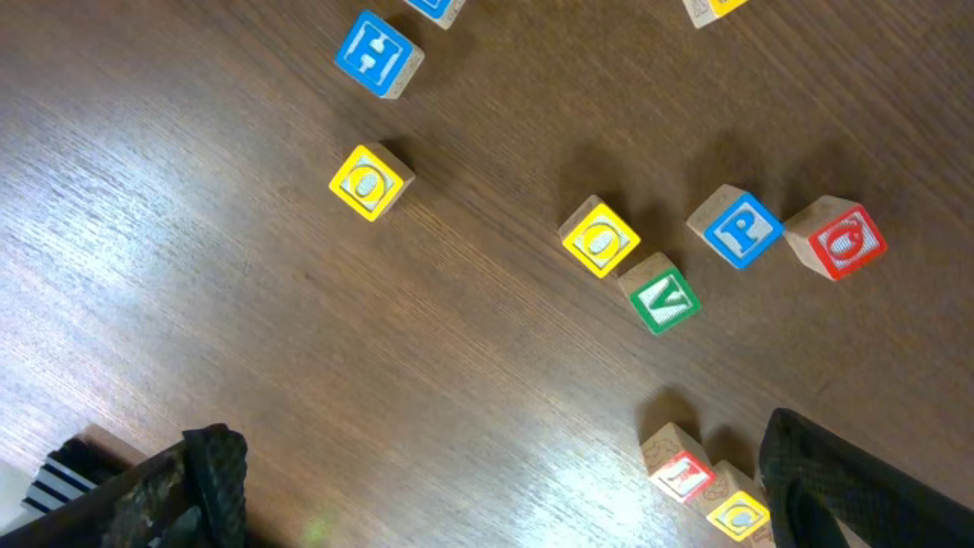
To stop the wooden block at (600, 238) from being pushed sideways into the yellow-faced cube at (373, 177), which side of the wooden block at (600, 238) should a stopper go on, right or left, as the camera sees it?
left

Told to pick the object farther left in the photo, which should the robot choose: the yellow-faced cube at (373, 177) or the wooden block at (600, 238)?
the yellow-faced cube

